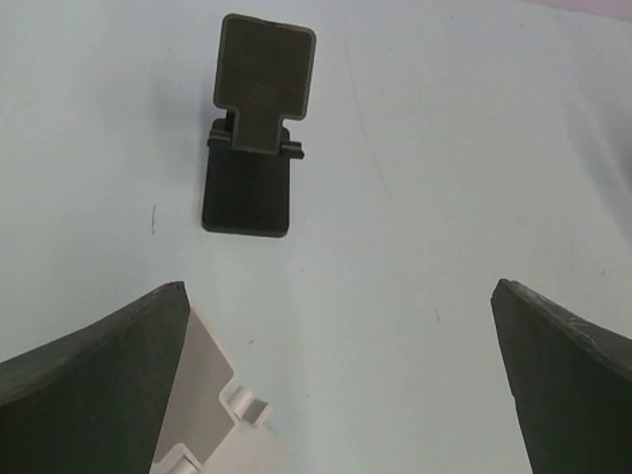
is the black plastic phone stand at (258,120) nearer to camera compared to the white plastic stand at (212,439)
Options: No | Yes
=> No
is the spot at (613,103) nearer to camera compared to the spot at (95,42)
Options: Yes | No
=> No
is the pale table at (489,135) nearer to camera compared to the spot at (61,194)
Options: Yes | No
=> No
